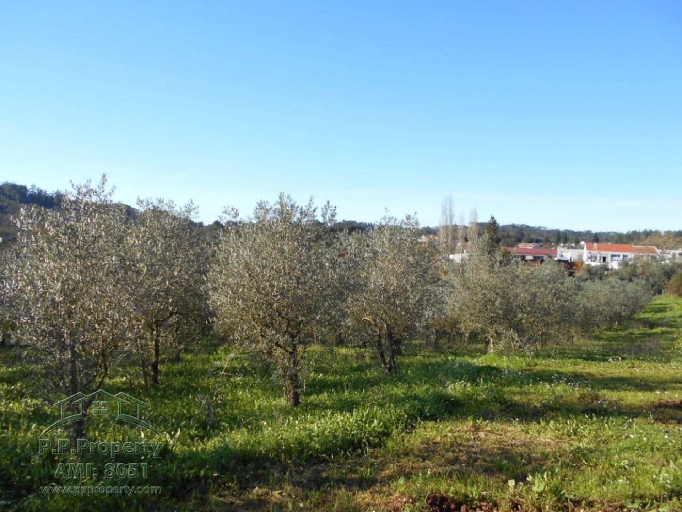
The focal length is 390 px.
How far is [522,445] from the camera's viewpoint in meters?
6.61

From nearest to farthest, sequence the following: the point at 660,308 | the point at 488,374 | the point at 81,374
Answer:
1. the point at 81,374
2. the point at 488,374
3. the point at 660,308

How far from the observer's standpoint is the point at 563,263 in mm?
51594

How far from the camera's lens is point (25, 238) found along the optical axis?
6.05 metres

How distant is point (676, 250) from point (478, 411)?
96033 mm

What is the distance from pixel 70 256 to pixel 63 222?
0.67m

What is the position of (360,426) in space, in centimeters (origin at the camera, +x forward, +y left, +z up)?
(703, -35, -304)

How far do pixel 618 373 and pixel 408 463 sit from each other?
34.7 ft

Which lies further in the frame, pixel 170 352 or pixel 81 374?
pixel 170 352

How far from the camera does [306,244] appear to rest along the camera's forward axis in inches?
348

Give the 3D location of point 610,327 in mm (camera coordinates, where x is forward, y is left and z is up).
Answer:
(38250, -26104, -6961)

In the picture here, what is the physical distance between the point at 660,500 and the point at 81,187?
9174mm

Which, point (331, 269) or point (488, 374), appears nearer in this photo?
point (331, 269)

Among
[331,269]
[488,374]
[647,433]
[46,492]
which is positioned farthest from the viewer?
[488,374]

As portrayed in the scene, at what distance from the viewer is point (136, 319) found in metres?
6.92

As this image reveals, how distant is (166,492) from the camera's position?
5137 millimetres

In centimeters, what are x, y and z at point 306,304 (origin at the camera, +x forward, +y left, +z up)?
(847, 74, -105)

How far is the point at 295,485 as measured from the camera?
17.7 ft

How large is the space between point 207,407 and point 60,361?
133 inches

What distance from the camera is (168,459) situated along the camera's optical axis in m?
5.75

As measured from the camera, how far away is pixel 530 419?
7961 mm

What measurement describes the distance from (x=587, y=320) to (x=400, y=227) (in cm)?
2301
